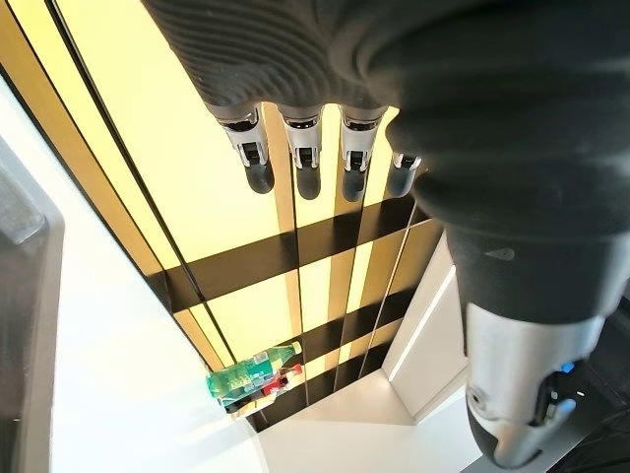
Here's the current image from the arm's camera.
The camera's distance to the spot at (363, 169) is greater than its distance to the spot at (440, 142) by 11.2 cm.
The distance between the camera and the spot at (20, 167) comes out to 31.7 cm.
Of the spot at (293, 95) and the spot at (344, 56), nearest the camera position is the spot at (344, 56).
